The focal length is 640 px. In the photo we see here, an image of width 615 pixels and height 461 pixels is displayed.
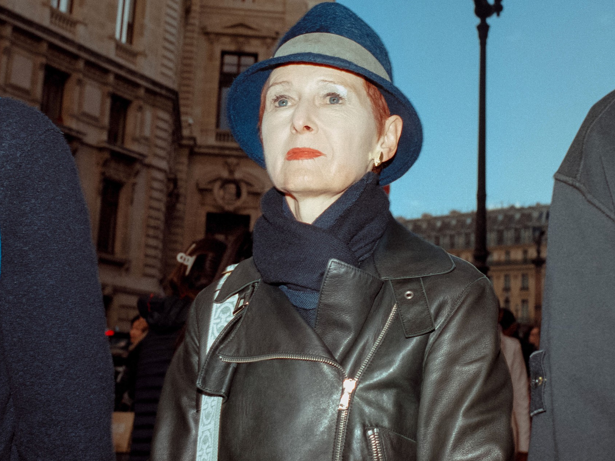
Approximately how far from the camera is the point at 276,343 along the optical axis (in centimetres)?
196

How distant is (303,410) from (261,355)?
222 millimetres

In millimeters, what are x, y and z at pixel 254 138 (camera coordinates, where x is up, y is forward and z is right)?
(397, 2770, -226)

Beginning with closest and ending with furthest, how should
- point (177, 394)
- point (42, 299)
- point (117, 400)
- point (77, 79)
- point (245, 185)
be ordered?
point (42, 299) < point (177, 394) < point (117, 400) < point (77, 79) < point (245, 185)

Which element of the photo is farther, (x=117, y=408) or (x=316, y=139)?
(x=117, y=408)

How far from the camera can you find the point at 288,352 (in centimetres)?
192

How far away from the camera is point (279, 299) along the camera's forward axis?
2.10 m

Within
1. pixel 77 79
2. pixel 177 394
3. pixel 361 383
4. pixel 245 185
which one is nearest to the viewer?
pixel 361 383

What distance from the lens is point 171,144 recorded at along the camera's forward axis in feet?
78.4

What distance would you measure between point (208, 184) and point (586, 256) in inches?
982

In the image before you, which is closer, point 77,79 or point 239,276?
point 239,276

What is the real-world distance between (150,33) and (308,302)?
71.3 ft

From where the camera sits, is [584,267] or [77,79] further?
[77,79]

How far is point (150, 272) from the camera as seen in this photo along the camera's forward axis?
839 inches

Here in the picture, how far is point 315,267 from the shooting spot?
2.03 m

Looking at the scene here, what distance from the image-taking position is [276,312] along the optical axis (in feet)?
6.74

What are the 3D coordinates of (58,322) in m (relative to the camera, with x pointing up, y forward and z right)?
(-0.18, 1.28, -0.49)

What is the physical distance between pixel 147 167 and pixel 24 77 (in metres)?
5.08

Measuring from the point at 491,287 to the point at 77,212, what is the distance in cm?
131

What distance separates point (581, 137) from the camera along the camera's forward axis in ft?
4.64

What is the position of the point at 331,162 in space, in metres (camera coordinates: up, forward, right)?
(0.23, 2.16, 0.08)

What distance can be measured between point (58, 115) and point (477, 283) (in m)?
19.2

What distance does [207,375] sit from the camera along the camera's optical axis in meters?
2.08
